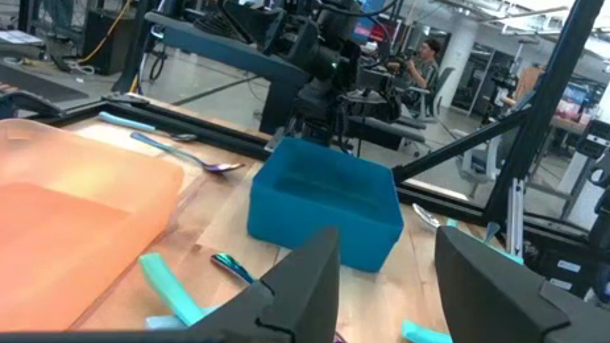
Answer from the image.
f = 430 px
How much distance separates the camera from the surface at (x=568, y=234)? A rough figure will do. Around 816 mm.
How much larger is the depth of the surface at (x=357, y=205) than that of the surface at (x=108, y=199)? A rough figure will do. Around 207 mm.
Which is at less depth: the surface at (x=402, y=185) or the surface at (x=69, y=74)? The surface at (x=402, y=185).
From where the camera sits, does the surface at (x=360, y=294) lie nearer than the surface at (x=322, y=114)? Yes.
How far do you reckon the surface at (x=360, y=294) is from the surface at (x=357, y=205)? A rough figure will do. Around 253 mm.
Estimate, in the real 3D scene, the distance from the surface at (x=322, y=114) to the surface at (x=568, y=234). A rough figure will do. Around 562 mm.
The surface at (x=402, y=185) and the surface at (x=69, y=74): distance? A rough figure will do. Around 3888 mm.
